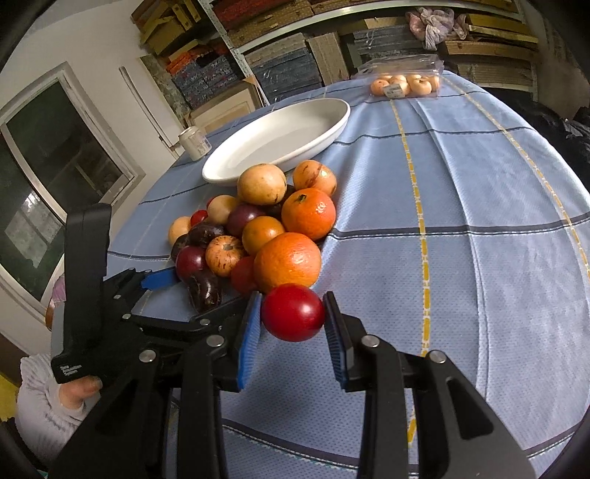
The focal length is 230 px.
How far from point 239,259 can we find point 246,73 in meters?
1.482

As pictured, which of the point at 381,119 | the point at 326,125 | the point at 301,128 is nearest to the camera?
the point at 381,119

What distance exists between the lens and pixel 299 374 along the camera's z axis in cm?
12.7

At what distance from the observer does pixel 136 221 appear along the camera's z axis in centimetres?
45.4

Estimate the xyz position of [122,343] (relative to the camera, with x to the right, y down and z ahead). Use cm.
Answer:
(-9.7, 5.8, 9.3)

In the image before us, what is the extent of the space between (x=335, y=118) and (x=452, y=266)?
0.949 ft

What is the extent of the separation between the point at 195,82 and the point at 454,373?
75.30 inches

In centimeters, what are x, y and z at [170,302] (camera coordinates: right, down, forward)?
(-13.8, 6.8, 22.4)

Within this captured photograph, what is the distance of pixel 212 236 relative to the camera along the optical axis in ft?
0.701

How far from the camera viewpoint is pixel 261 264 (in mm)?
148

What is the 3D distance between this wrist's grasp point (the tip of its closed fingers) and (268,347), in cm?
4.6

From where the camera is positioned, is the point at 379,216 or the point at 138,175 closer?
the point at 379,216

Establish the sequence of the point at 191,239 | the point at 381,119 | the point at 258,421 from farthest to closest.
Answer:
the point at 381,119 > the point at 191,239 > the point at 258,421

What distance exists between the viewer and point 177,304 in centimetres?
21.8

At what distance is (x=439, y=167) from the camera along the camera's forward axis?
186 millimetres

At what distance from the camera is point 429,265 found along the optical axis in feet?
0.446

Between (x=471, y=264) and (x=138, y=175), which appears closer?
(x=471, y=264)

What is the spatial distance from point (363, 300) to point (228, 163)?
0.338 metres

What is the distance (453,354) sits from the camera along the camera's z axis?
3.70 inches

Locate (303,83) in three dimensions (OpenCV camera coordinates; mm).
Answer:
(72, -985, 1149)

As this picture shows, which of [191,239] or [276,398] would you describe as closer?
[276,398]

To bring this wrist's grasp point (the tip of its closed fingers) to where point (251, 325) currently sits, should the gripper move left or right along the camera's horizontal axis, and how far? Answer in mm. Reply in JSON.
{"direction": "left", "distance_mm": 17}

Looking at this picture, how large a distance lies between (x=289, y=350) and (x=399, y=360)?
3.73 inches

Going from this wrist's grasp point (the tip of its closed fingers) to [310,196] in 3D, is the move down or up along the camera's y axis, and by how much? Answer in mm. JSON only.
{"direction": "up", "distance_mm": 73}

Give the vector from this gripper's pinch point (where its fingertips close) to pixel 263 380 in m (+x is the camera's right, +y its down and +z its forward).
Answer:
(-0.021, 0.058, 0.004)

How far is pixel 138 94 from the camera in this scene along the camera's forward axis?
1.067 meters

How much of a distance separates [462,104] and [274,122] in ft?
1.183
